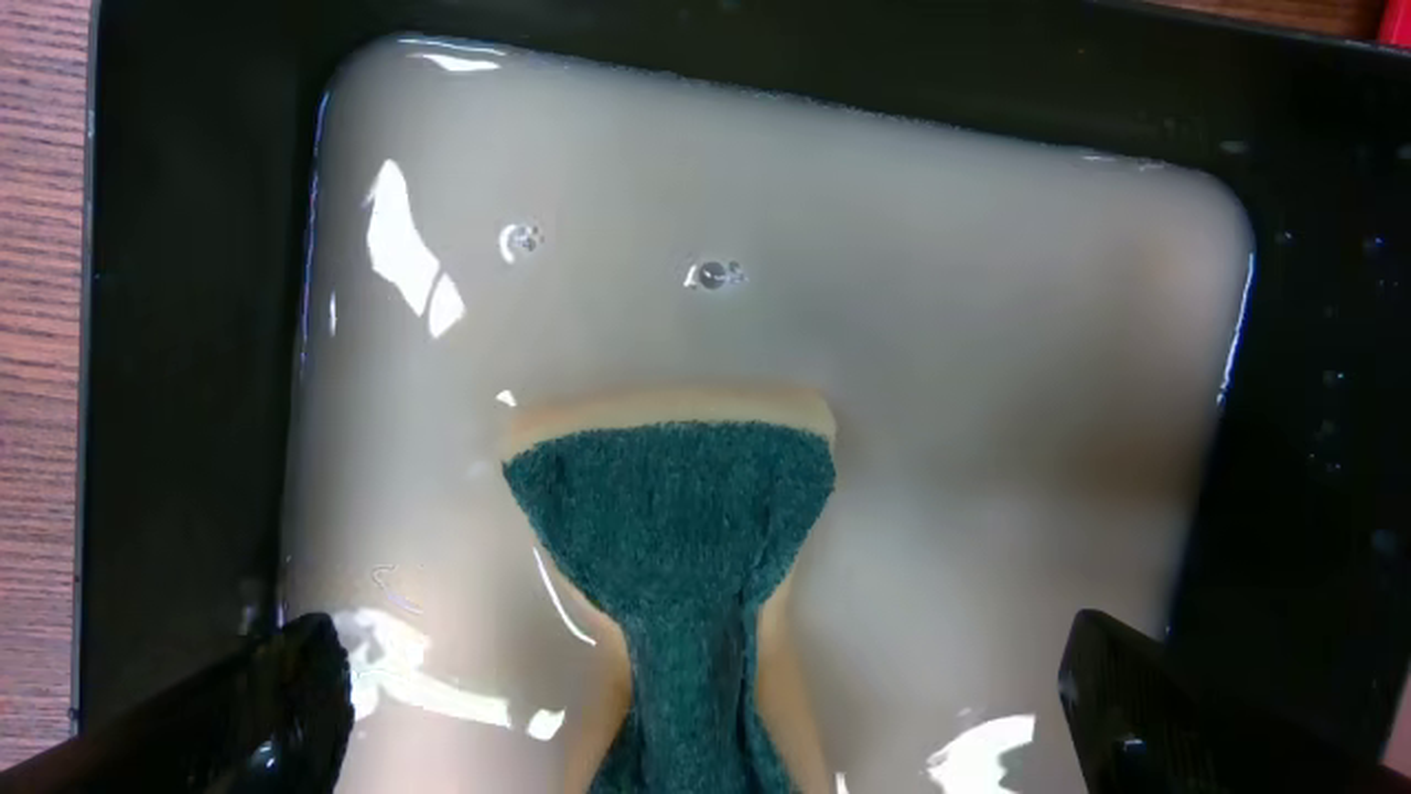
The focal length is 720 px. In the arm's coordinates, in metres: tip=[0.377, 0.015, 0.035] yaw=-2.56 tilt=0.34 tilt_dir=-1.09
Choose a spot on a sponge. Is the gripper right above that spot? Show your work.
Sponge: at (669, 481)
Where the gripper would land: (697, 608)
Error right in the image ≈ -0.004 m
Error up in the image ≈ 0.019 m
Image right, in the arm's axes = (cos(yaw), sin(yaw)) = (cos(-2.56), sin(-2.56)) = (-0.836, -0.549)
Image up, in the arm's axes = (-sin(yaw), cos(yaw)) = (0.549, -0.836)
Move = error right * image right + error up * image up = -0.004 * (-0.836, -0.549) + 0.019 * (0.549, -0.836) = (0.014, -0.014) m
Goal = tip + move = (0.377, 0.015) + (0.014, -0.014) = (0.391, 0.001) m
Length of the move = sqrt(0.014^2 + (-0.014)^2) = 0.01980 m
Lined up (within 0.02 m)? 0.01980 < 0.02, so yes
